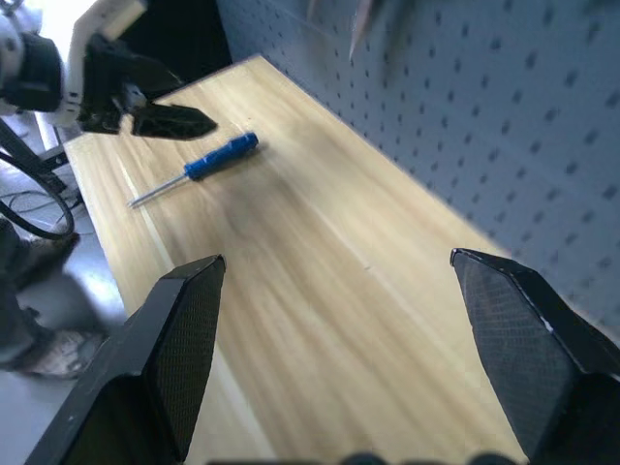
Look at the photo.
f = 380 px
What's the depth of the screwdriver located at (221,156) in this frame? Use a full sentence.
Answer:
Seen from the camera, the screwdriver located at (221,156) lies at a depth of 41.1 cm.
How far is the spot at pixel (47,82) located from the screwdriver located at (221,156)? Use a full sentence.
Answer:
The actual distance between the spot at pixel (47,82) and the screwdriver located at (221,156) is close to 18.4 cm.
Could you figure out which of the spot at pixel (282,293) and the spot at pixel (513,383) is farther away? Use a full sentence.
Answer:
In terms of distance to the camera, between the spot at pixel (282,293) and the spot at pixel (513,383) the larger belongs to the spot at pixel (282,293).
